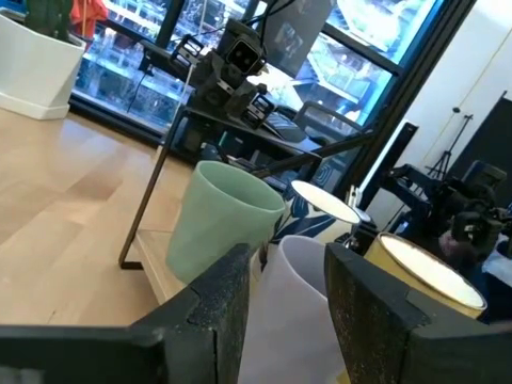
State whether the teal mug appears left or right of the gripper.
A) right B) left
B)
Along the approach direction, how far is the teal mug past the fingertips?
A) 6.5 inches B) 11.8 inches
A)
